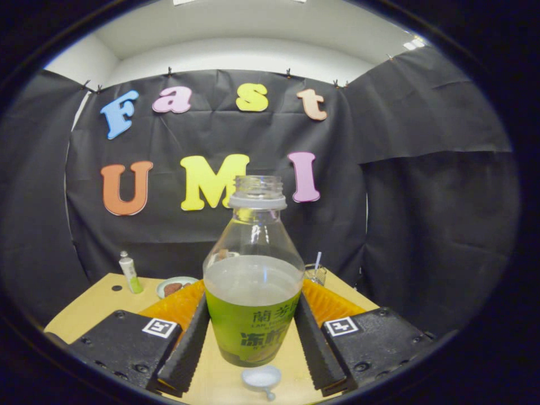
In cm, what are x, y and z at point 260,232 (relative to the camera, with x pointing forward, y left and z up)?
(9.8, 0.5, -1.9)

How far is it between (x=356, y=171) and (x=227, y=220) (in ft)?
2.76

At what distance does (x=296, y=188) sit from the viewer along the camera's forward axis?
0.93m

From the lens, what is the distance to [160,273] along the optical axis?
2.360 feet

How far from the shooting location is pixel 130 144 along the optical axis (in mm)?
698

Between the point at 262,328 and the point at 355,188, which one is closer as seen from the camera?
the point at 262,328

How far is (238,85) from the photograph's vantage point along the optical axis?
87.9 centimetres

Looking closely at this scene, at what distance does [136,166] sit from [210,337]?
0.91 m

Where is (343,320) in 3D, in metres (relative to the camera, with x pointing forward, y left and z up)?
(0.066, -0.039, -0.067)

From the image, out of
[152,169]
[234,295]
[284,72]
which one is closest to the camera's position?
[234,295]

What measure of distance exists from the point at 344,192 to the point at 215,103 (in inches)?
37.28

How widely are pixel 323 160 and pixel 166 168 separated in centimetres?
83.5

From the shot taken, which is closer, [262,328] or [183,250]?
[262,328]

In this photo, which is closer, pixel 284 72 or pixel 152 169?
pixel 152 169

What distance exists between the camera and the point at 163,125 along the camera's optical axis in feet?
2.50

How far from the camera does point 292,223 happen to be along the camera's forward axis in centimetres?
92.4

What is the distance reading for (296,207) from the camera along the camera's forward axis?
0.94m

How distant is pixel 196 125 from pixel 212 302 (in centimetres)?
96.5

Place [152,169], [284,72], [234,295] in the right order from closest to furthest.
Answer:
1. [234,295]
2. [152,169]
3. [284,72]

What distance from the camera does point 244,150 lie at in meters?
0.89

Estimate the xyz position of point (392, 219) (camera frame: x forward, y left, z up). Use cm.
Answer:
(83.1, -68.2, -10.3)

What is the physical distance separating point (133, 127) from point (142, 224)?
0.62 meters

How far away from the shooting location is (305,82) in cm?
100.7
